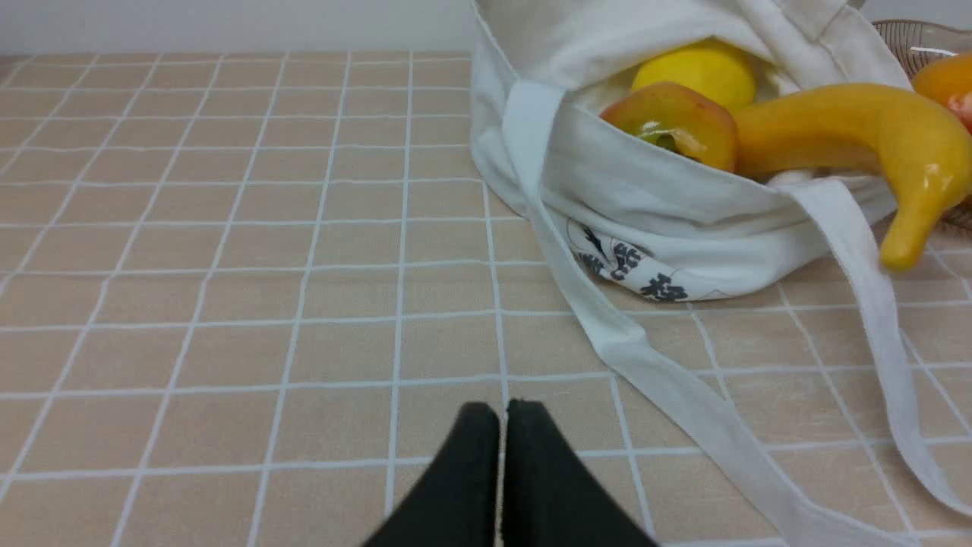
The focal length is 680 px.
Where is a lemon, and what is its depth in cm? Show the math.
Position in the image: (710, 67)
Edges: (648, 60), (755, 81)
Apparent span = √((755 − 648)² + (81 − 60)²) = 109 px
Physical span ≈ 6.3 cm
Depth = focal length × physical span ÷ apparent span = 680 × 6.3 ÷ 109 = 39.3 cm
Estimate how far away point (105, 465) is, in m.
0.269
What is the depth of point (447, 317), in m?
0.331
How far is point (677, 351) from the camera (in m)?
0.318
